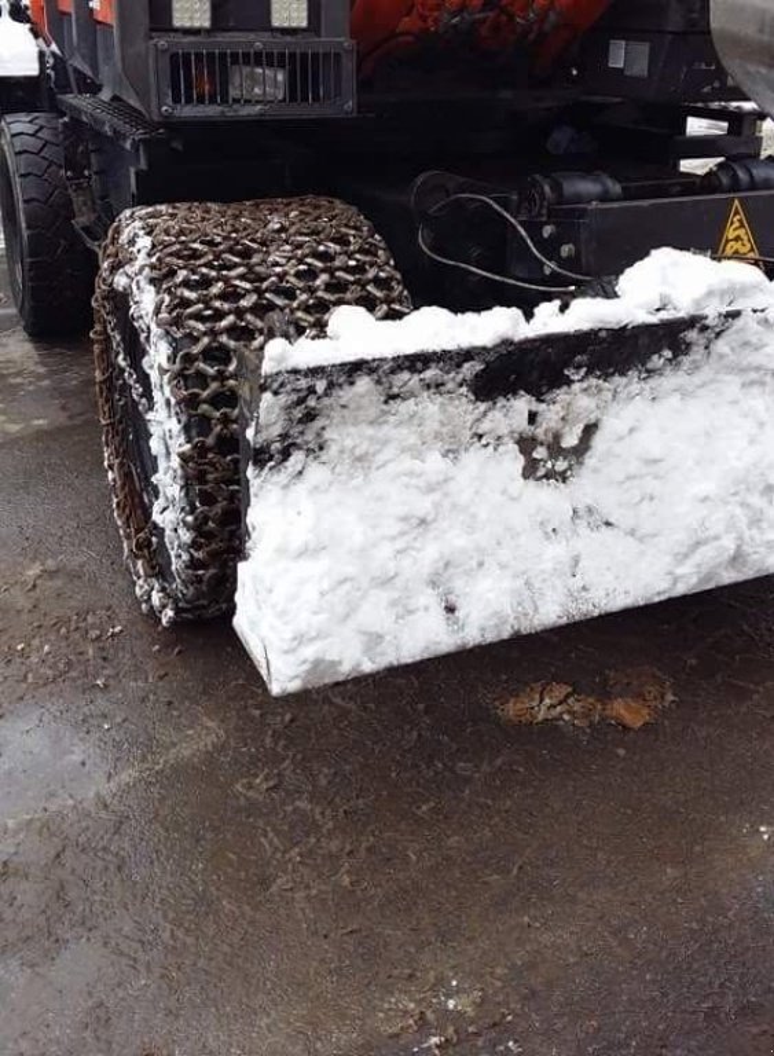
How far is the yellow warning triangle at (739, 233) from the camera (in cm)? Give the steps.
Edges: (735, 198), (756, 259)
Actual span: about 19.8 cm
Apparent span = sqrt((756 - 735)^2 + (259 - 198)^2) = 65 px
Focal length: about 1170 px
Distance = focal length * actual span / apparent span = 1170 * 19.8 / 65 = 356.4 cm
